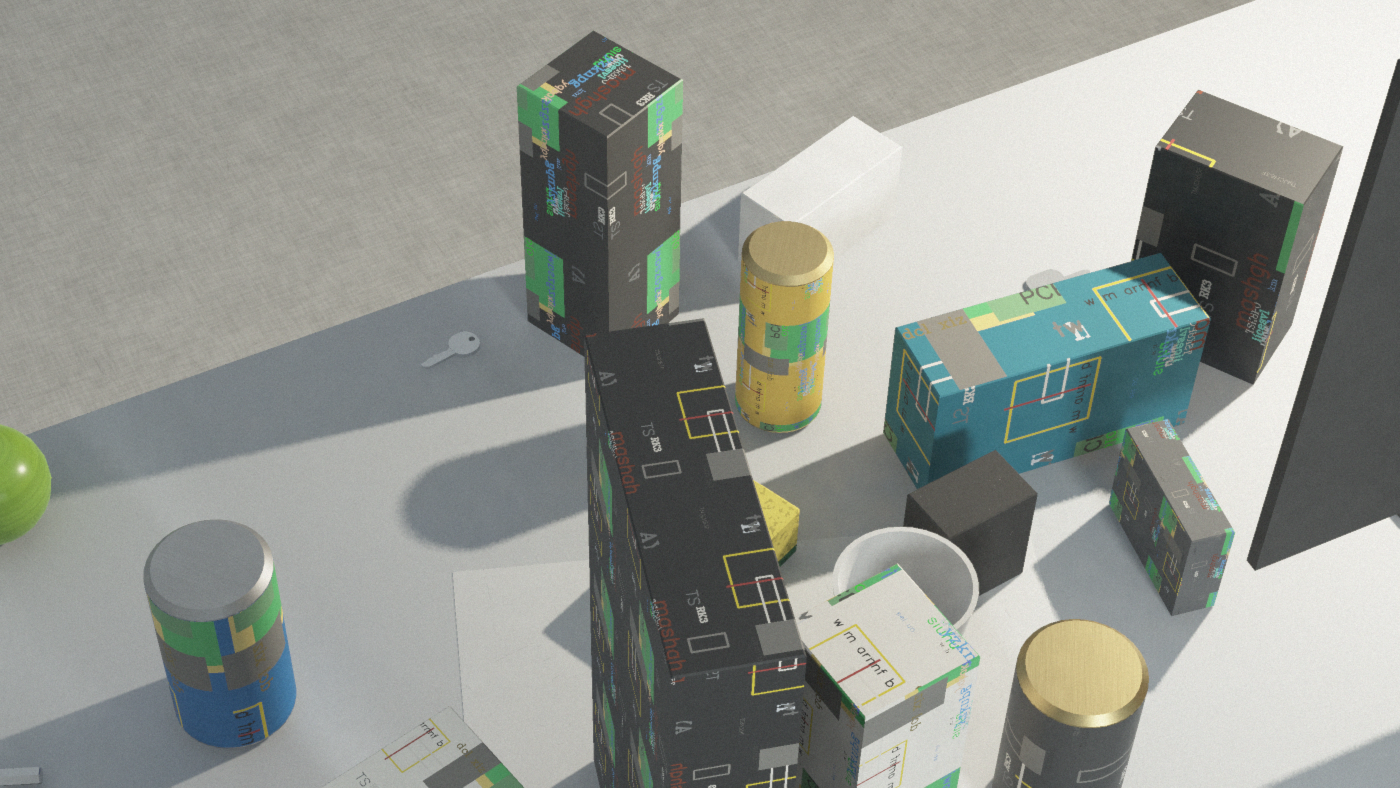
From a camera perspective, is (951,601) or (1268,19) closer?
(951,601)

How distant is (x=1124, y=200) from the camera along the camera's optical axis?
1607 mm

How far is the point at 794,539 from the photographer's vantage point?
54.60 inches

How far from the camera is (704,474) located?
1000 millimetres

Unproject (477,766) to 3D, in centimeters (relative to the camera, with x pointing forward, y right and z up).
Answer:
(106.7, -9.9, -16.5)

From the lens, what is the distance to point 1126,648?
3.956 ft

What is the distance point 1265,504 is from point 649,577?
16.13 inches

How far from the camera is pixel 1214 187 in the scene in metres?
1.410

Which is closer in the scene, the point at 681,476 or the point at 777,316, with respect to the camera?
the point at 681,476

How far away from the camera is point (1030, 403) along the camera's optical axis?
139.5cm

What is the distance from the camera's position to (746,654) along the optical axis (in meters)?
0.939

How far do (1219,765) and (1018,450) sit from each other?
8.90 inches

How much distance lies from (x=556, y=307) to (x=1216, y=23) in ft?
1.856

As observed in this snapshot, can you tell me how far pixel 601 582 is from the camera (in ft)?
3.707

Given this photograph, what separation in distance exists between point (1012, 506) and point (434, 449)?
353mm

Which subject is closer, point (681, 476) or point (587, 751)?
point (681, 476)

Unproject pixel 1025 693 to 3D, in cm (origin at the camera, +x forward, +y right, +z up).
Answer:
(119.1, 16.1, -14.8)
